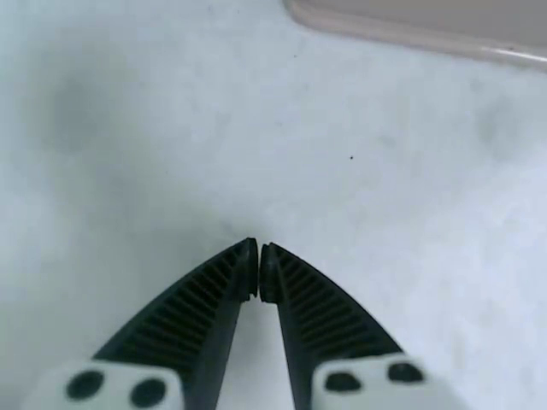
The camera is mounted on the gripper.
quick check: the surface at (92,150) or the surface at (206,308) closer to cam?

surface at (206,308)

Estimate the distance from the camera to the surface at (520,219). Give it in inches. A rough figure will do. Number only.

6

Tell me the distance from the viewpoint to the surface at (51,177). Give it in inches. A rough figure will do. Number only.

6

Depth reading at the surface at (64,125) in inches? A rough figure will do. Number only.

6

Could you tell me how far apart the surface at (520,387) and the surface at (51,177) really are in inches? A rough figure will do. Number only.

8

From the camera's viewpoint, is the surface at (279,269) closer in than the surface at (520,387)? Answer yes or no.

yes

